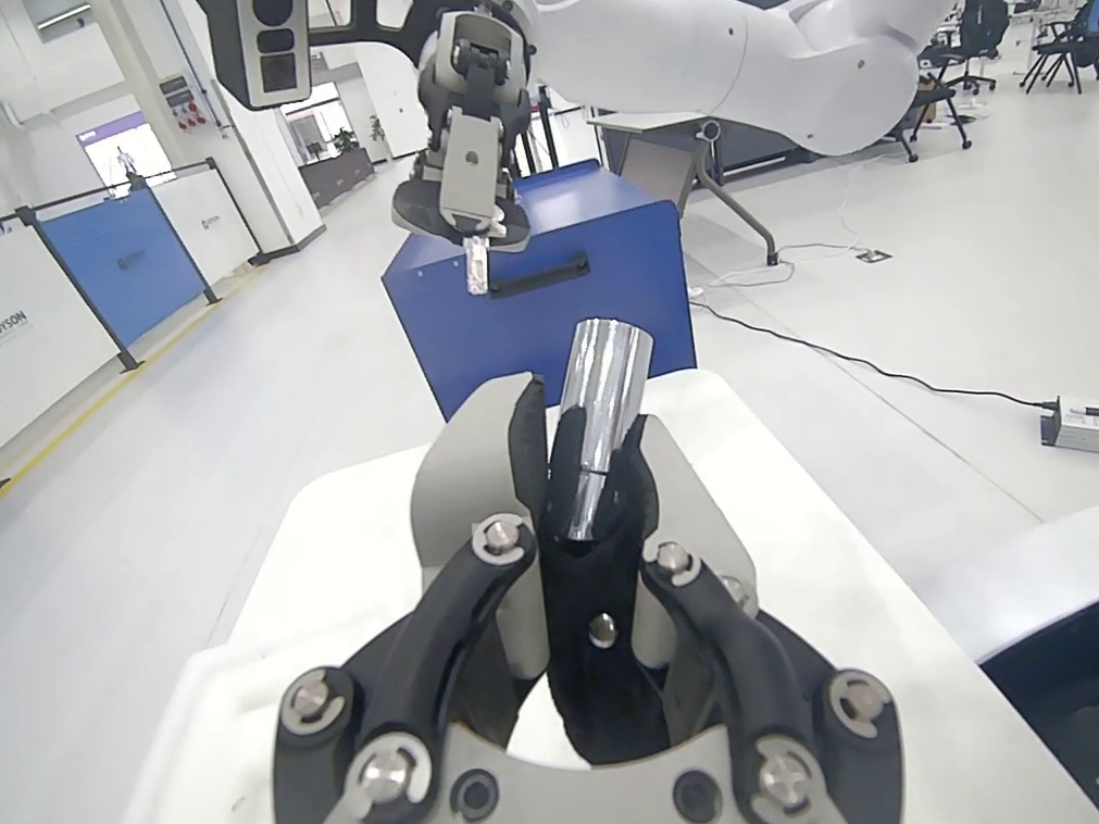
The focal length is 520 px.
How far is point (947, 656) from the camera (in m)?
0.340
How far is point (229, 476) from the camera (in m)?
2.001
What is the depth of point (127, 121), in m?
4.543
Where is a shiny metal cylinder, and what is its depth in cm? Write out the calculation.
Position in the image: (611, 354)
Edges: (572, 539), (617, 321)
Apparent size = √((617 - 572)² + (539 - 321)²) = 223 px
Actual size ≈ 5.1 cm
Distance = focal length × actual size / apparent size = 520 × 5.1 / 223 = 11.9 cm
